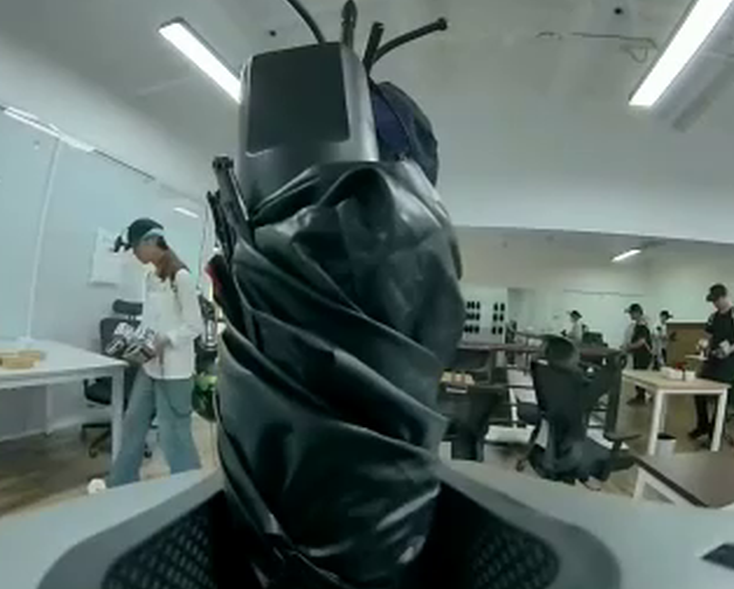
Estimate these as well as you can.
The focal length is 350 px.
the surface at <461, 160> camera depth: 347.3 centimeters.
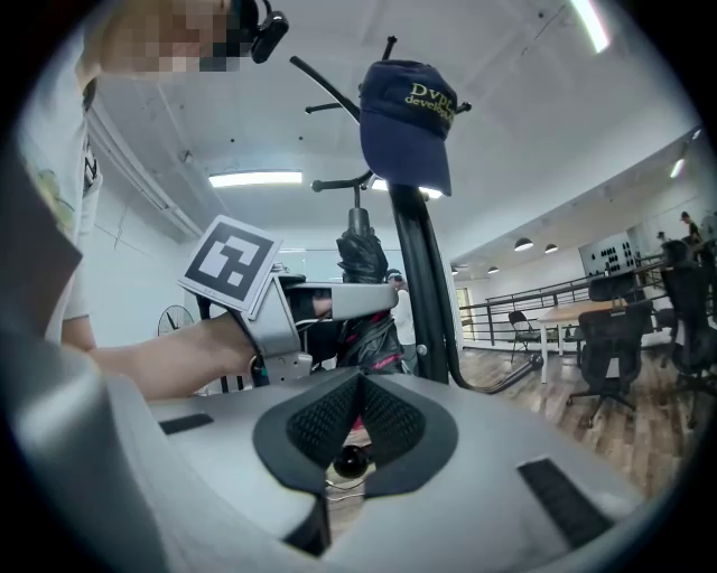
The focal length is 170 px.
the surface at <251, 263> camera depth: 10.8 centimeters.
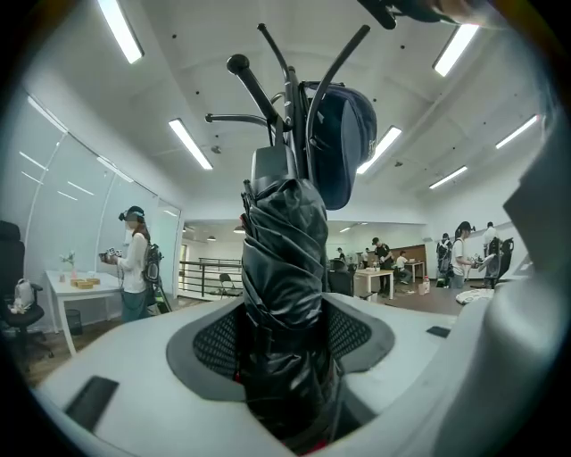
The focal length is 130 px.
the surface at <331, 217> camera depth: 360.9 centimeters.
